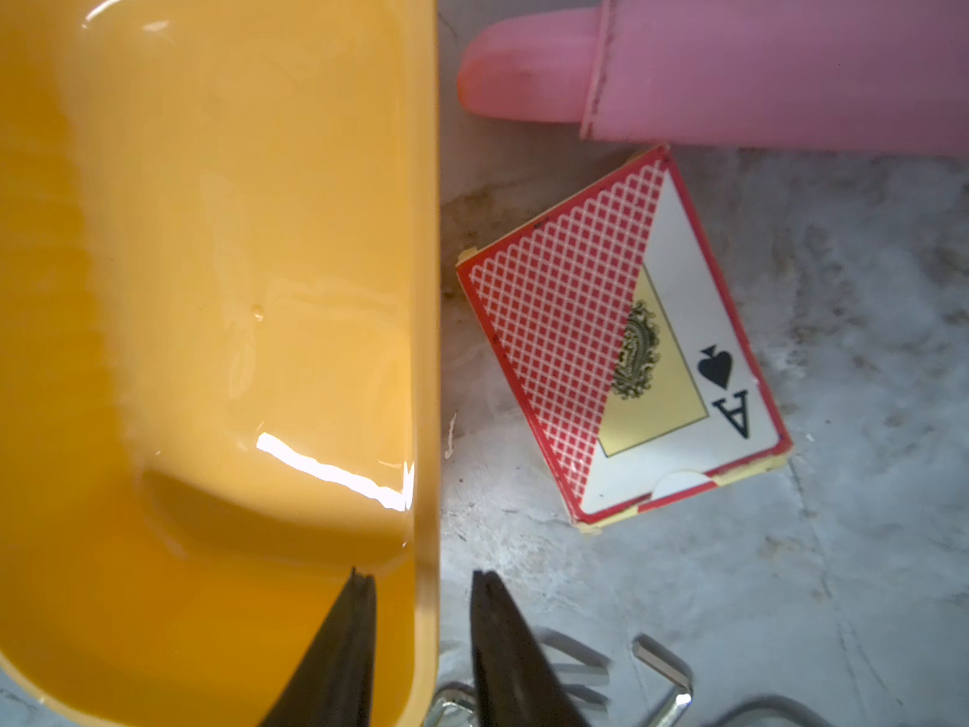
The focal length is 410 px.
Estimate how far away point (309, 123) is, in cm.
14.2
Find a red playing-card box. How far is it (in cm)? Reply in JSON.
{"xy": [607, 340], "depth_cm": 12.3}
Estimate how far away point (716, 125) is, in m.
0.103
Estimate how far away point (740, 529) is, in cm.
14.5
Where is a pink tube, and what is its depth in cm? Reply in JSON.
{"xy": [796, 69], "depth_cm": 9.5}
